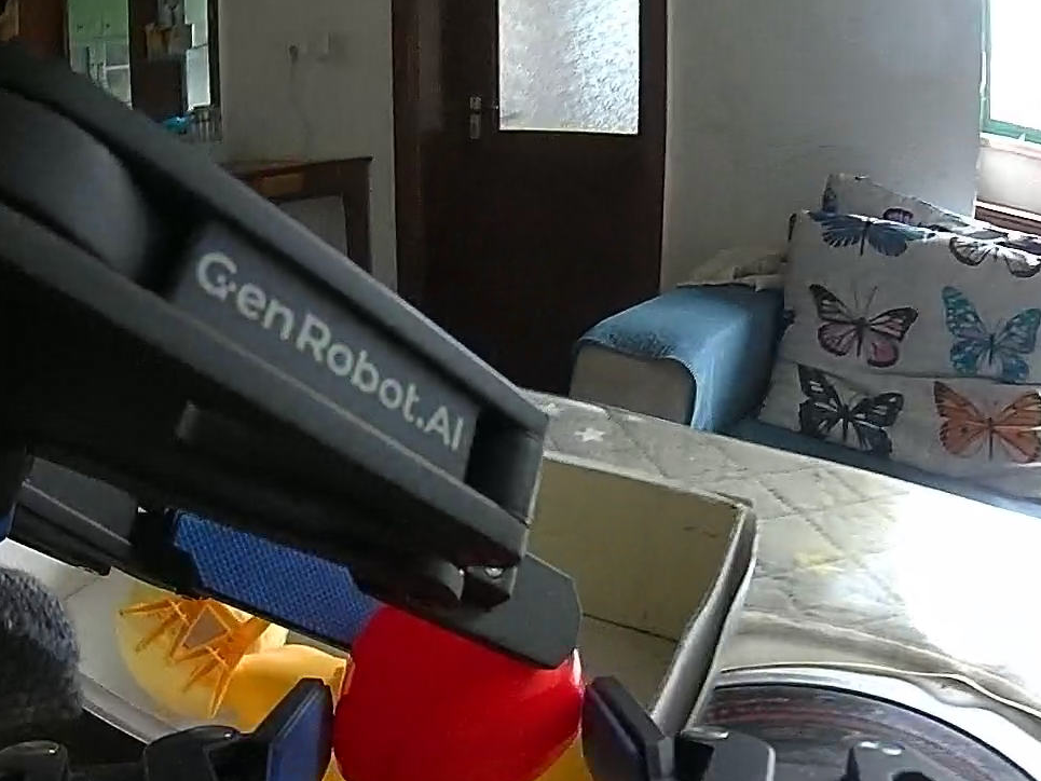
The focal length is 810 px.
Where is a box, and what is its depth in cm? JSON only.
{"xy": [657, 557], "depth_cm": 30.6}
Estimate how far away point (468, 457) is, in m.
0.090
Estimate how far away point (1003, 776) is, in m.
0.240
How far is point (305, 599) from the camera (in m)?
0.169
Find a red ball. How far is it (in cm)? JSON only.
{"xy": [447, 727], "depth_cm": 12.9}
